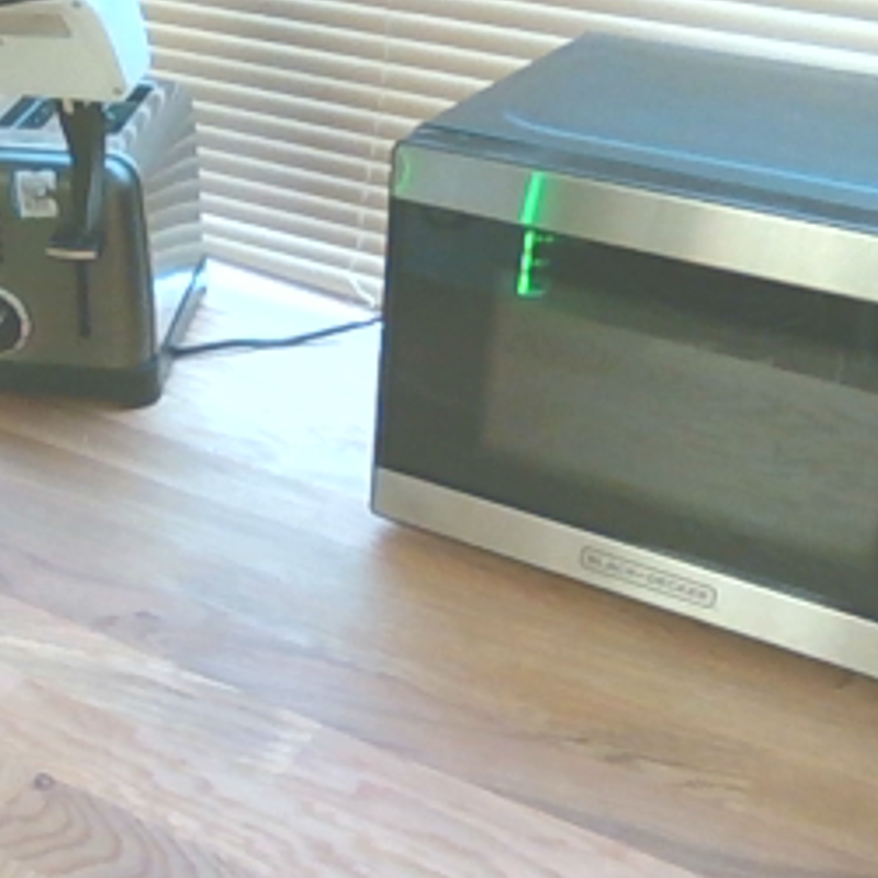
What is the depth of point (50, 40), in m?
0.78
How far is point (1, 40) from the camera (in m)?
0.79
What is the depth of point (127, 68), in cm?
76.8
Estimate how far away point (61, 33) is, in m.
0.77
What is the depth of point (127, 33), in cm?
76.2
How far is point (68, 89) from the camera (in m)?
0.80
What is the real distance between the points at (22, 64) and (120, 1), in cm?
7.5
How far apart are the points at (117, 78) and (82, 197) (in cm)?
10.0
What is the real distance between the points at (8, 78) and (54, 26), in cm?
5.0
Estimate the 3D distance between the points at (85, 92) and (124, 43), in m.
0.05
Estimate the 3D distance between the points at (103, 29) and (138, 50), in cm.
2.9
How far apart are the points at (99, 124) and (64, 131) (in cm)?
2.2
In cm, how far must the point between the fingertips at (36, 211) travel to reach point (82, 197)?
5.0
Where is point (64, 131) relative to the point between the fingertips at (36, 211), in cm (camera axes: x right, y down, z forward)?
2.7, -3.6, -6.8
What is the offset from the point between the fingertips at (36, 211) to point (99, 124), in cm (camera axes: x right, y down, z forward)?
4.7, -4.2, -6.0
